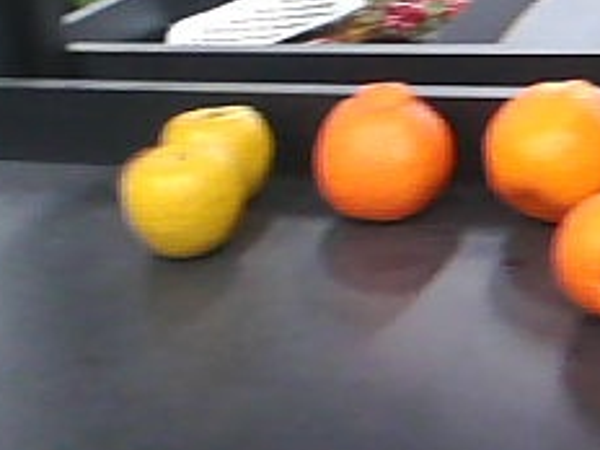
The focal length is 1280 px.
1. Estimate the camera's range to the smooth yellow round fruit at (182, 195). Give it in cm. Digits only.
87.8
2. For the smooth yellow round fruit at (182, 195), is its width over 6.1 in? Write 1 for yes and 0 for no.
0
